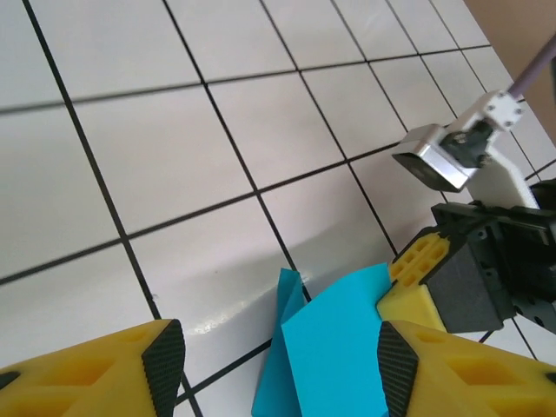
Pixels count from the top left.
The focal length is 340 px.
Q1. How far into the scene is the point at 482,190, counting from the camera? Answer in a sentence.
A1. From where the picture was taken, the point at 482,190 is about 223 millimeters away.

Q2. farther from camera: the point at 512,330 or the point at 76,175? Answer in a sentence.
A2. In terms of distance to the camera, between the point at 512,330 and the point at 76,175 the larger belongs to the point at 512,330.

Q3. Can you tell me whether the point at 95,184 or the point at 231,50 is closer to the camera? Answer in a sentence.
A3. When the point at 95,184 and the point at 231,50 are compared by distance to the camera, the closer is the point at 95,184.

